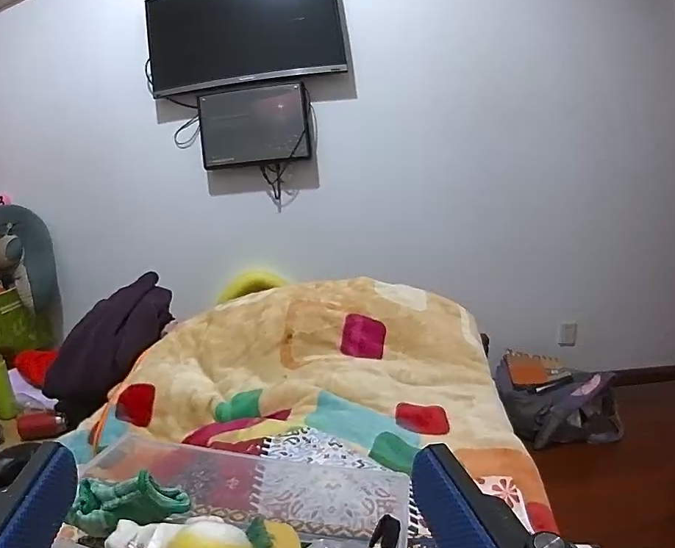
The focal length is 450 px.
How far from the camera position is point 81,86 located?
1.57 meters

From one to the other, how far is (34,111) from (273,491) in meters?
1.96

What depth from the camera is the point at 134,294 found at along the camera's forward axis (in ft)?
3.58

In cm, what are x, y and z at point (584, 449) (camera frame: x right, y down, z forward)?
(89.3, 56.0, 133.5)

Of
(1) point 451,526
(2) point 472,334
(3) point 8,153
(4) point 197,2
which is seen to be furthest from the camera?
(3) point 8,153

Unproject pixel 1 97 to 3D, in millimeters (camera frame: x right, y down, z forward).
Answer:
(-1479, -895, 1569)

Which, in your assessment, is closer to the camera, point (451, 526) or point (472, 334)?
point (451, 526)

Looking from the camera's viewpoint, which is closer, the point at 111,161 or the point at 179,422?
the point at 179,422

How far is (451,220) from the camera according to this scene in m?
1.67

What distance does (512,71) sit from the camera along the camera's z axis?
5.065 ft

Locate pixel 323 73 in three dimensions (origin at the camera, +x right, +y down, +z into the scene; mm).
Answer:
(-22, -715, 1512)

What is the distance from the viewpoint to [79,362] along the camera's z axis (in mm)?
884

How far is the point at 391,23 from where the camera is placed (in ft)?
5.00

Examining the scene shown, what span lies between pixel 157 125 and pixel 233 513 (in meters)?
1.59

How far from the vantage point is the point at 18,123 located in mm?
1599

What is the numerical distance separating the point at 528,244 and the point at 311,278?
0.86 metres

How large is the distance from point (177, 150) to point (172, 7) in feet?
1.93

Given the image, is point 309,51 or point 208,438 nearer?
point 208,438

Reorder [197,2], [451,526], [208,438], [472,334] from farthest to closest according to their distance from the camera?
[197,2]
[472,334]
[208,438]
[451,526]

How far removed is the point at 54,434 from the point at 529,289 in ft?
5.53

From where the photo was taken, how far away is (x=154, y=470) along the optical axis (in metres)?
0.37

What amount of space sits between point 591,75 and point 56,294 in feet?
8.13

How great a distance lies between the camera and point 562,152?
159.8cm
